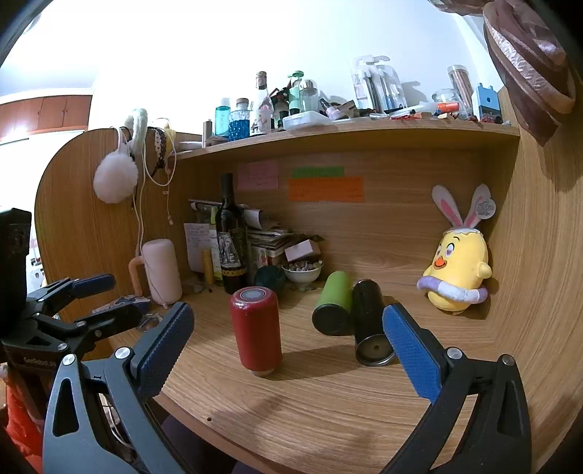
| the point at (194, 139) depth value | 59.1 centimeters. |
| the point at (258, 92)–the point at (206, 170) distance | 33.0 centimeters. |
| range delta the point at (270, 176) minus the point at (375, 59) | 26.0 centimeters. |
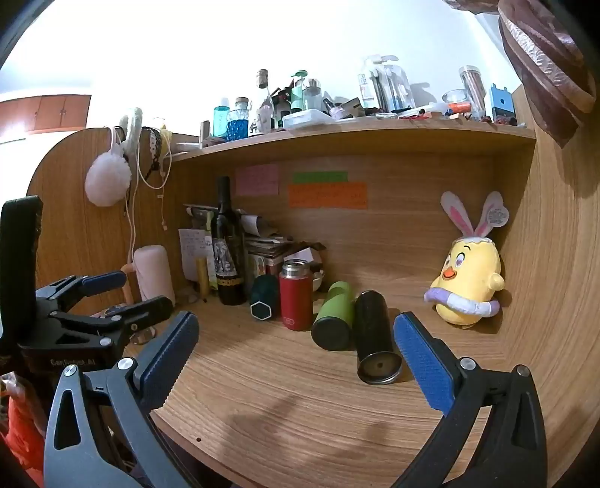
| the point at (459, 131) depth value | 23.4 centimeters. |
| the point at (366, 436)–the point at (459, 131) distance | 40.8 centimeters. |
| range delta the point at (177, 209) minus the point at (289, 92) | 10.5 centimeters. |
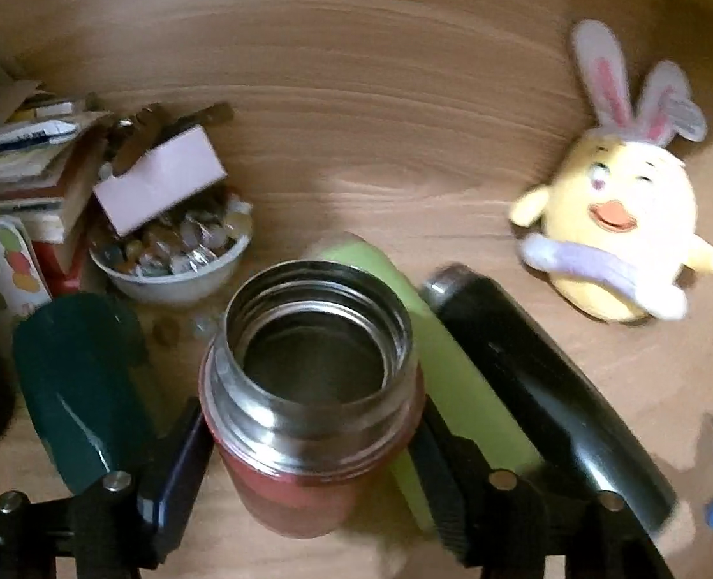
| the point at (3, 201) depth value | 12.5 centimeters. |
| the point at (250, 439)–the point at (636, 198) distance | 33.9 centimeters. |
| range delta the point at (355, 205) minus the point at (94, 176) | 15.3 centimeters. |
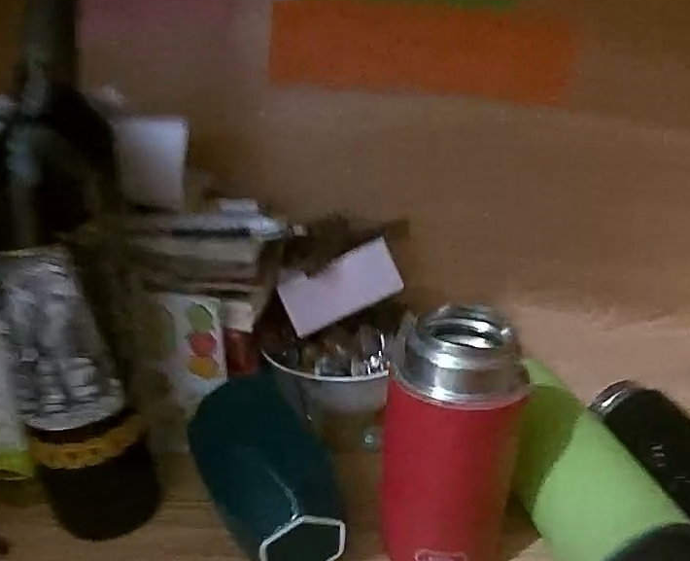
| the point at (595, 437) depth value | 27.6 centimeters. |
| the point at (44, 396)–the point at (236, 478) distance | 10.1 centimeters. |
